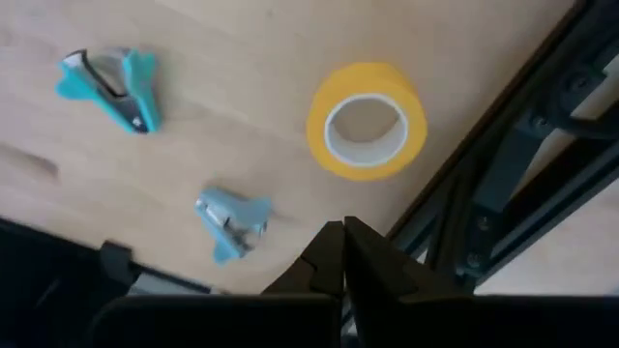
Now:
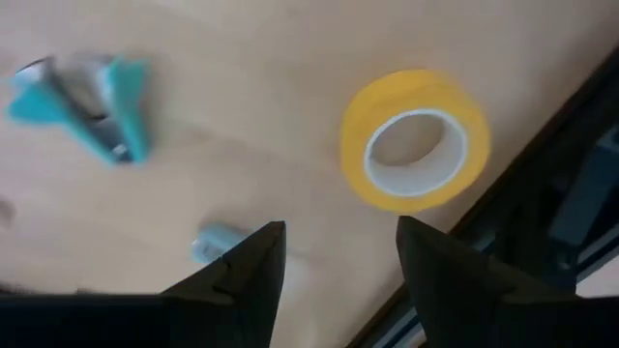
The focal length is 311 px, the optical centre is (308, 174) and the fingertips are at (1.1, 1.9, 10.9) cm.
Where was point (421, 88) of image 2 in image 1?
[371, 76]
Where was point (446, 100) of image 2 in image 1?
[391, 87]
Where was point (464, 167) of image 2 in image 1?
[405, 146]
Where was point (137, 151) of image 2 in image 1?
[151, 123]
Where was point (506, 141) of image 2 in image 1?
[452, 127]
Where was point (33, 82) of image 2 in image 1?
[74, 67]
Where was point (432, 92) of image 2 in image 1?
[380, 80]
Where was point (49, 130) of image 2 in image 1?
[86, 105]
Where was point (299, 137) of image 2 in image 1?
[278, 115]
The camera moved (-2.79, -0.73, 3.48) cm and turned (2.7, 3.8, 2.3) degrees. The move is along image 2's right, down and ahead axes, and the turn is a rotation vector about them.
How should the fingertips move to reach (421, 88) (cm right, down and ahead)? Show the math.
Same point in image 1: (371, 76)
Lens distortion: small
Corrected for the turn = (371, 76) rotated by (-2.7, -3.8, -2.3) degrees = (345, 91)
Parallax in x = 345 − 421 = -76 px
Pixels from centre = 345 − 308 = 37 px
Depth = (focal length × move right − pixels from centre × move ahead) / parallax = (311 × (-2.79) − 37 × 3.48) / (-76) = (-867.69 − 128.76) / (-76) = -996.45 / (-76) = 13.1 cm
Right of the camera = (x − centre x) × depth / focal length = (421 − 308) × 13.1 / 311 = 4.8 cm
Down from the camera = (y − centre y) × depth / focal length = (88 − 174) × 13.1 / 311 = -3.6 cm
From the fingertips = (right, down, depth) − fingertips = (4.8, -3.6, 13.1) − (1.1, 1.9, 10.9) = (3.7, -5.5, 2.2) cm
Between the fingers? no
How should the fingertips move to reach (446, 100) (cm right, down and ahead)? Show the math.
Same point in image 1: (391, 87)
Lens distortion: small
Corrected for the turn = (391, 87) rotated by (-2.7, -3.8, -2.3) degrees = (365, 101)
Parallax in x = 365 − 446 = -81 px
Pixels from centre = 365 − 308 = 57 px
Depth = (focal length × move right − pixels from centre × move ahead) / parallax = (311 × (-2.79) − 57 × 3.48) / (-81) = (-867.69 − 198.36) / (-81) = -1066.05 / (-81) = 13.2 cm
Right of the camera = (x − centre x) × depth / focal length = (446 − 308) × 13.2 / 311 = 5.9 cm
Down from the camera = (y − centre y) × depth / focal length = (100 − 174) × 13.2 / 311 = -3.1 cm
From the fingertips = (right, down, depth) − fingertips = (5.9, -3.1, 13.2) − (1.1, 1.9, 10.9) = (4.8, -5.0, 2.3) cm
Between the fingers? no
